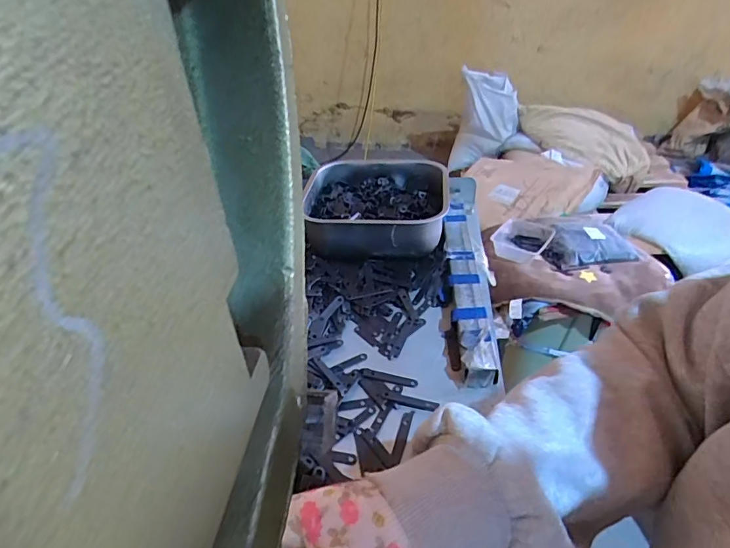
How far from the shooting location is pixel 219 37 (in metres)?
0.152

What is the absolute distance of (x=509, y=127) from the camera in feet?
7.612

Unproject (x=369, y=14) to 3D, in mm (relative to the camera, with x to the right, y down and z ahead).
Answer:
(20, -1191, 2278)

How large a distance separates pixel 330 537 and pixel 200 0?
0.230 metres

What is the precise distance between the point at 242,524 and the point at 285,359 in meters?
0.056

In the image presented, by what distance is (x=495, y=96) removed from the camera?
7.481 ft

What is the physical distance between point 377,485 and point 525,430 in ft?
0.309

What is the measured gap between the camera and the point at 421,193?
0.661 metres

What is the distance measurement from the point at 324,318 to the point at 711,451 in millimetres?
336

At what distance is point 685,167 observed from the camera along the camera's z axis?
2.216 metres

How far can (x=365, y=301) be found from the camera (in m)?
0.531

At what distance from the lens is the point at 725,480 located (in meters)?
0.255

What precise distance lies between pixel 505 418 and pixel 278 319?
193 millimetres

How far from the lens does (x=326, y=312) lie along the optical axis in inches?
20.22

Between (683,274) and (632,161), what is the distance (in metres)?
0.579

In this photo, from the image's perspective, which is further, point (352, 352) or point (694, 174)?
point (694, 174)

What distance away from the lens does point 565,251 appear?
43.14 inches

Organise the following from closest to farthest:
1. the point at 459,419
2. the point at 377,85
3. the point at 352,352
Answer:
the point at 459,419, the point at 352,352, the point at 377,85

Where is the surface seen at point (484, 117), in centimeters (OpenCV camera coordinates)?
(55.7, -73.1, 230.9)

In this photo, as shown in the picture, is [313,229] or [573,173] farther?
[573,173]

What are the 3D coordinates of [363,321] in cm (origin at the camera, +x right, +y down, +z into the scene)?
(-0.2, 4.9, 51.1)

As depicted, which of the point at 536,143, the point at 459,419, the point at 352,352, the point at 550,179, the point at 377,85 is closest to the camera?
the point at 459,419

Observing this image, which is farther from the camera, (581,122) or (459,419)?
(581,122)
